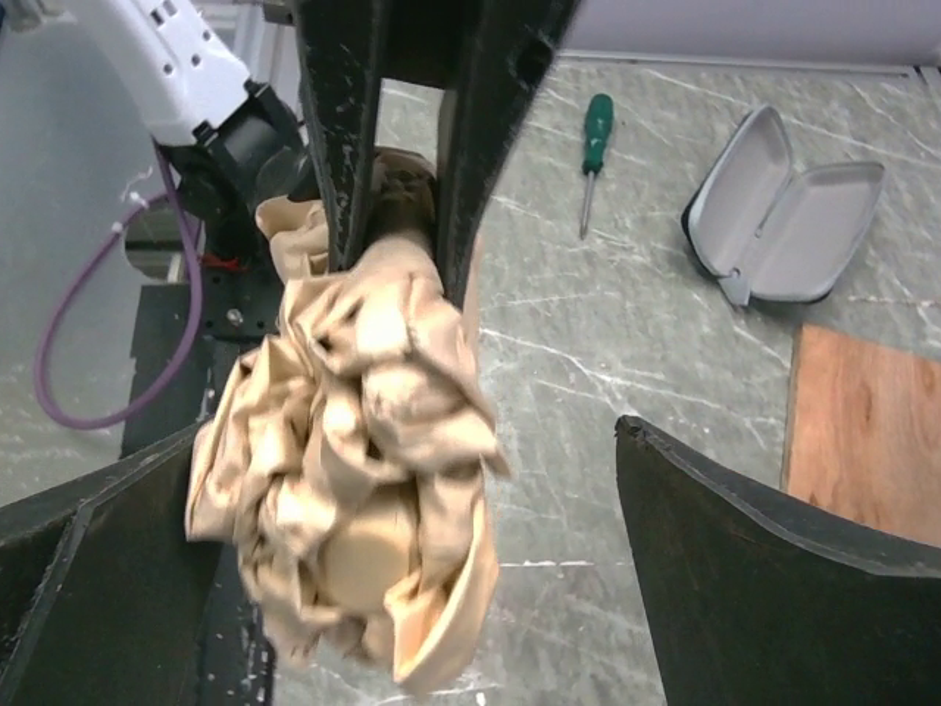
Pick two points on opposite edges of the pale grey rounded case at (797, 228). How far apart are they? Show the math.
Real size ≈ 13.9 cm
Edge pixels: (709, 175), (850, 260)
Size in pixels = √((850 − 709)² + (260 − 175)²) = 165 px
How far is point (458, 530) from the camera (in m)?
0.107
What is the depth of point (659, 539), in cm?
11.9
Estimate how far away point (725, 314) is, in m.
0.555
